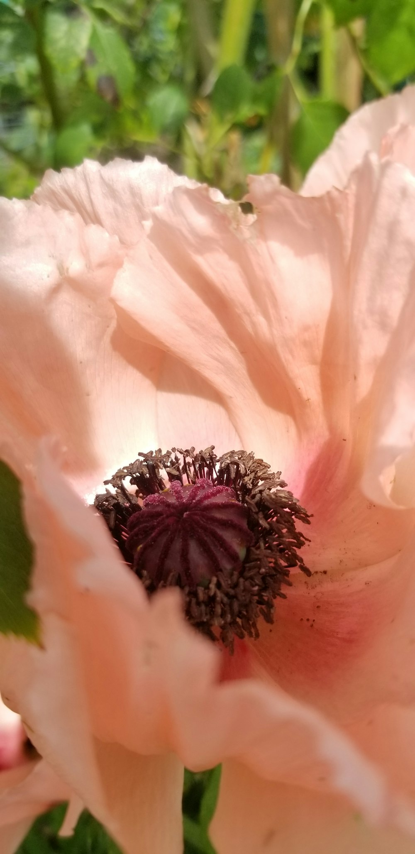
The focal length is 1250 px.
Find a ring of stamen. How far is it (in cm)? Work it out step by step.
Position in the image: (208, 533)
Edge pixels: (123, 468), (285, 594)
Size in the image = √((285 - 123)² + (594 - 468)²) = 205 px
Physical size ≈ 4.5 cm
Depth = focal length · physical size / size in the image = 1250 · 4.5 / 205 = 27.4 cm
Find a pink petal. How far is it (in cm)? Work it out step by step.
Position in the image: (235, 308)
Edge pixels: (174, 190), (292, 465)
Size in the image = √((292 - 174)² + (465 - 190)²) = 299 px
Physical size ≈ 6.2 cm
Depth = focal length · physical size / size in the image = 1250 · 6.2 / 299 = 25.9 cm
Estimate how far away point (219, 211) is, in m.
0.242
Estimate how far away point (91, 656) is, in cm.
19.8
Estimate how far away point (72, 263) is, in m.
0.258
